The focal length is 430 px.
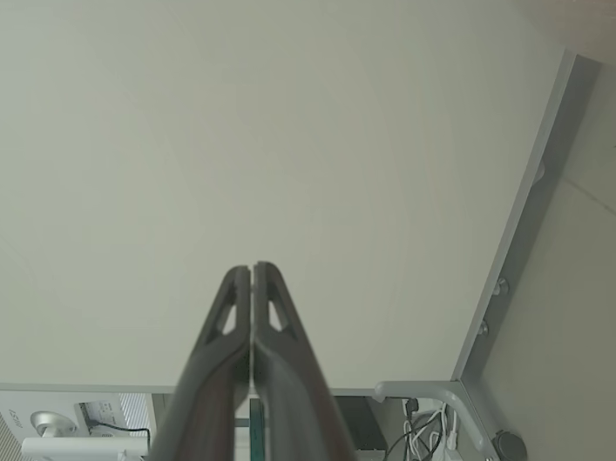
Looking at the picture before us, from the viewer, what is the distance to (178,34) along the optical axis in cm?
58.5

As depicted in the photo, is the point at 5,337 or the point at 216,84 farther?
the point at 5,337

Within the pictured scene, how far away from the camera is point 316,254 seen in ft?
2.574

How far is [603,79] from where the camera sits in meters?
0.707

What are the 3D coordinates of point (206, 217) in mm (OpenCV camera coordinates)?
(-175, -21, 722)

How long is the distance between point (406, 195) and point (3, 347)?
0.834 metres

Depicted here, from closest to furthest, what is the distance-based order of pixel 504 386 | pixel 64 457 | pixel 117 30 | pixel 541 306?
pixel 117 30 → pixel 541 306 → pixel 504 386 → pixel 64 457

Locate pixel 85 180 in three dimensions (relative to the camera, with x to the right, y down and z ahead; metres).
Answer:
(-0.361, -0.082, 0.657)

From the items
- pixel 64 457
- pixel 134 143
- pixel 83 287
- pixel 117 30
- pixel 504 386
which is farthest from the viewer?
pixel 64 457

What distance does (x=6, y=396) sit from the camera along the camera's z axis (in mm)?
1115

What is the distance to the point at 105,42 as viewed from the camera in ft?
1.877

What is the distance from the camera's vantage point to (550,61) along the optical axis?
677mm

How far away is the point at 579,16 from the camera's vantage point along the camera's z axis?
0.272 metres

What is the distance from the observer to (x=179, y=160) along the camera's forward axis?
2.190 ft

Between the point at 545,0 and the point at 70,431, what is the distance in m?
1.500

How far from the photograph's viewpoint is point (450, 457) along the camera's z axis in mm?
1104

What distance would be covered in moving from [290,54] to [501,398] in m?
0.814

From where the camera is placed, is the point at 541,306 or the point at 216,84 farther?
the point at 541,306

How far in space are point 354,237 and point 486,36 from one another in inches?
14.21

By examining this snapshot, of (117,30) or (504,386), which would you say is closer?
(117,30)

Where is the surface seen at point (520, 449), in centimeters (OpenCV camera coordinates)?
(40.2, 41.8, 85.5)

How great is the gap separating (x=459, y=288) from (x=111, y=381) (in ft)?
2.434

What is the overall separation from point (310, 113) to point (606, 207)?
0.464 m
